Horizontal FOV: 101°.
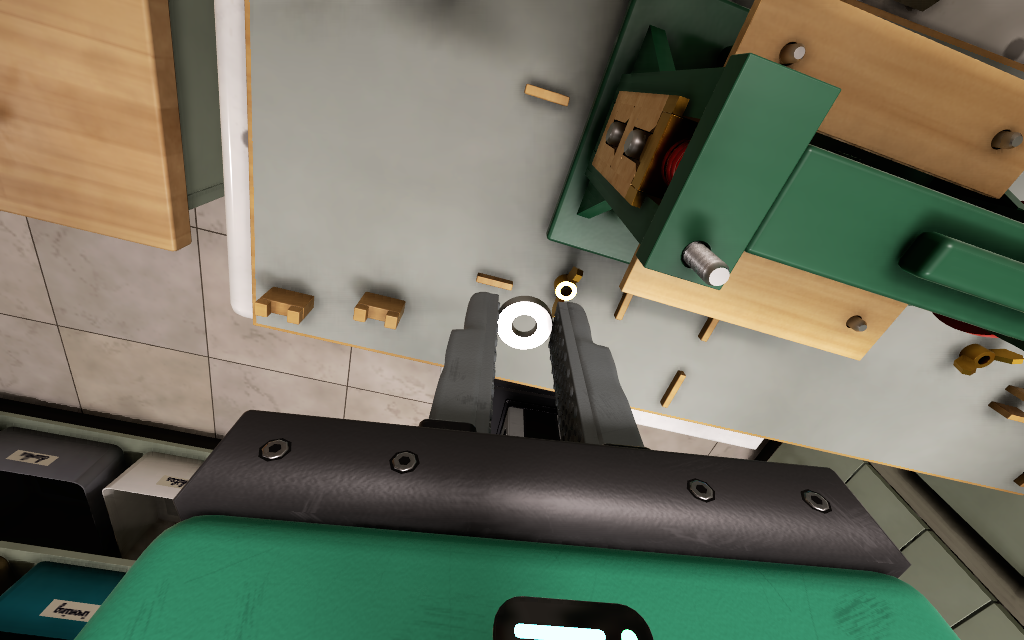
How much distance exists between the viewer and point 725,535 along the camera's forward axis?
2.58 inches

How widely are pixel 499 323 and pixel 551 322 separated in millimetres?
20

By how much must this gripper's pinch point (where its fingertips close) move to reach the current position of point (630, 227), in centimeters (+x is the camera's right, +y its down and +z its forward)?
(4.6, -4.0, 1.8)

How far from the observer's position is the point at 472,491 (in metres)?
0.066

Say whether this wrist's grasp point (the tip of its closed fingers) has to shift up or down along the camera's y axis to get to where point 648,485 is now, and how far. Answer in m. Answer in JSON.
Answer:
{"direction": "down", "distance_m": 0.028}

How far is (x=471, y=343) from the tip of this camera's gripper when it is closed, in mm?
43

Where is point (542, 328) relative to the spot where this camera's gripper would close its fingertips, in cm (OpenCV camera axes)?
(0.7, 0.3, -0.2)

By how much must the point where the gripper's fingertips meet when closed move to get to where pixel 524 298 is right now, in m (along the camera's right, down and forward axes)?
(0.000, -0.008, -0.007)

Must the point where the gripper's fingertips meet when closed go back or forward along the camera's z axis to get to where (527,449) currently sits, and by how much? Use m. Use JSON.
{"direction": "back", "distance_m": 0.089}

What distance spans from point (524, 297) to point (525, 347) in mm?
21

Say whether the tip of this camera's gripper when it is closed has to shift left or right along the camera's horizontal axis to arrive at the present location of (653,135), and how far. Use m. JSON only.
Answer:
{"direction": "right", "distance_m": 0.052}

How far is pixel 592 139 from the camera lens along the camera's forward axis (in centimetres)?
28.5

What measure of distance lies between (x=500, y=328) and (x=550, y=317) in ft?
0.064

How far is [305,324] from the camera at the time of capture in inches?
14.64

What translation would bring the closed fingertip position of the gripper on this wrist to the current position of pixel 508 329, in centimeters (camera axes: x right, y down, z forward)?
(-0.6, 0.4, -0.2)

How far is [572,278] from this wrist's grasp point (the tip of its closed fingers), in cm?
17.2

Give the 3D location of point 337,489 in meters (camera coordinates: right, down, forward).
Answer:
(-0.026, 0.025, 0.064)

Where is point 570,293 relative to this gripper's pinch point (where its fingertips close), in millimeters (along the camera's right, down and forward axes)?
(42, -21, 178)

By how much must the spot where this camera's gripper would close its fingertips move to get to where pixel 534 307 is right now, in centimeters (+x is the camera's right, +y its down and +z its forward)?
(0.3, -0.5, -0.7)

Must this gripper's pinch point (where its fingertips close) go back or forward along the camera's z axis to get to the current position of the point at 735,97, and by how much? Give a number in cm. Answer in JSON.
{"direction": "back", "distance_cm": 4.4}
